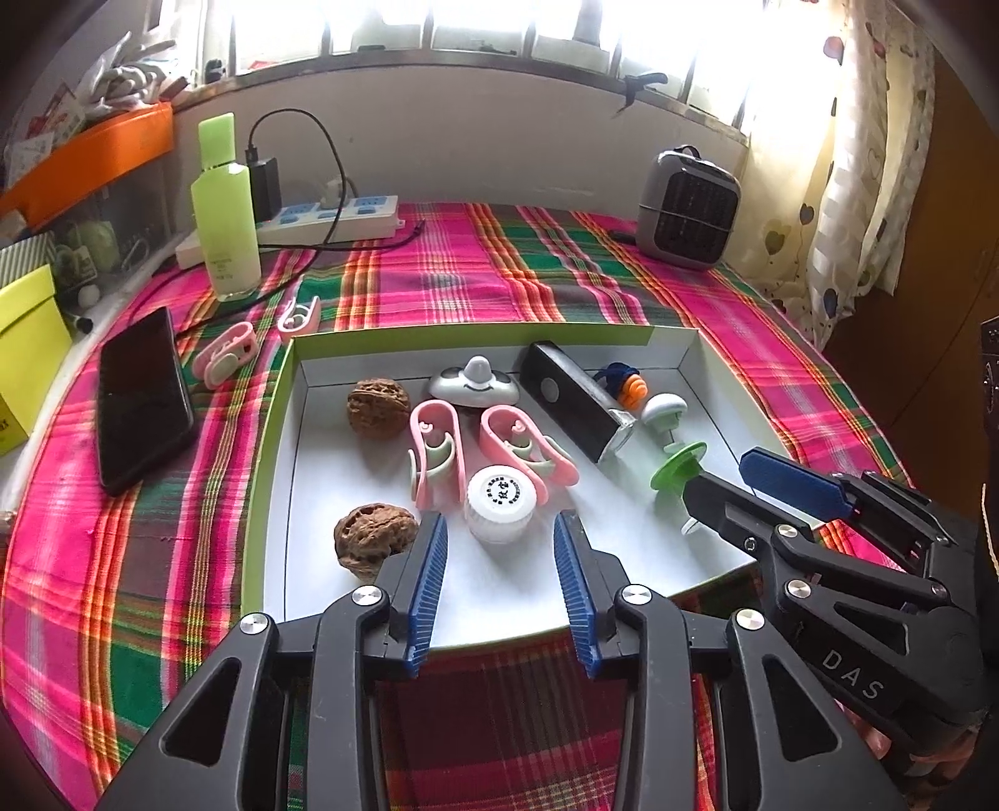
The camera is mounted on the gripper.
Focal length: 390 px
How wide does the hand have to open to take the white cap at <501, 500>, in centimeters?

~2.6 centimeters

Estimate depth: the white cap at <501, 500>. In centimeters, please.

~14.6 centimeters

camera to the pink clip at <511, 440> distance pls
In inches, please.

~7.1 inches

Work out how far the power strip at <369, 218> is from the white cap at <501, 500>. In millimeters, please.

~318 millimeters

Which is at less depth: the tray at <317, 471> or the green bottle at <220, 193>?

the tray

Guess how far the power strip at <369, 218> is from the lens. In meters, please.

~0.323 meters

